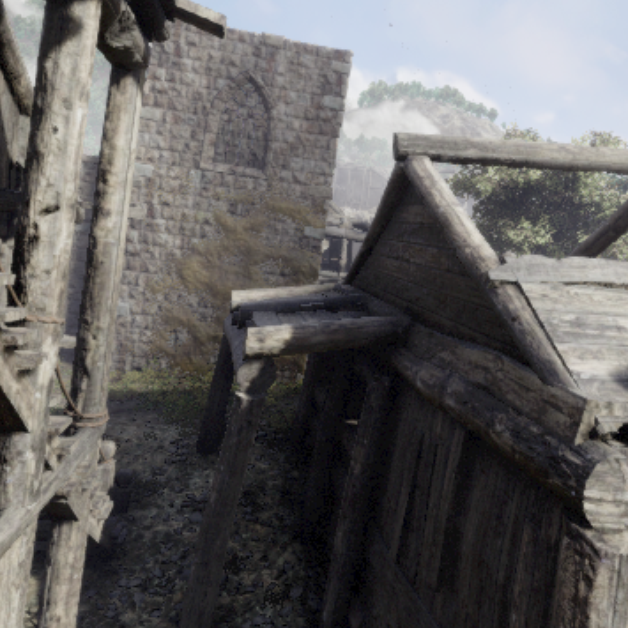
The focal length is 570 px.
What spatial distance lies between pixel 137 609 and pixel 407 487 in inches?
196

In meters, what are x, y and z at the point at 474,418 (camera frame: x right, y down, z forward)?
(1.69, 1.04, 5.91)

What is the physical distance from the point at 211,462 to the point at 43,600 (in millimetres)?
4931

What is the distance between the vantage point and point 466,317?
22.2 ft

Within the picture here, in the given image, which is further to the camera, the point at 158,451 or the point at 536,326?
the point at 158,451

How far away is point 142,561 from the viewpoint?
10.8 meters

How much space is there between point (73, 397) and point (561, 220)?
24.2 m

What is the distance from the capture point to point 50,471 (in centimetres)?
672

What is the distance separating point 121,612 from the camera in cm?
994

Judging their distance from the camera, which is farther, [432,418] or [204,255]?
[204,255]

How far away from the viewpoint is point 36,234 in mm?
5513

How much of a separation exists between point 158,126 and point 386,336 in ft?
39.9

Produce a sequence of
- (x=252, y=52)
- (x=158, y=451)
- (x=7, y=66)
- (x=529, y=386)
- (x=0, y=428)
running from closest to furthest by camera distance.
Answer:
(x=529, y=386) → (x=0, y=428) → (x=7, y=66) → (x=158, y=451) → (x=252, y=52)

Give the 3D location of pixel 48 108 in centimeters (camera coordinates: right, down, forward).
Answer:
(-236, -190, 534)

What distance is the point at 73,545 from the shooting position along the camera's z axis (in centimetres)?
834

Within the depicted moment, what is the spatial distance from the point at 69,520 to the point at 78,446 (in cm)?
129

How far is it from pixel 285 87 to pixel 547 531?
1571 cm

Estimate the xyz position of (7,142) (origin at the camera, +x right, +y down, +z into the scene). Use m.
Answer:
(-4.75, -2.81, 9.56)

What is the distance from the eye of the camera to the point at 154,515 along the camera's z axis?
11810mm

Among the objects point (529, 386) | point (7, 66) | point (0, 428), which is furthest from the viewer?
point (7, 66)

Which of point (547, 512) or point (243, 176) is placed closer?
point (547, 512)

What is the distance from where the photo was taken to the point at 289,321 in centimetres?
990

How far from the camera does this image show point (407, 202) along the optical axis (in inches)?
344
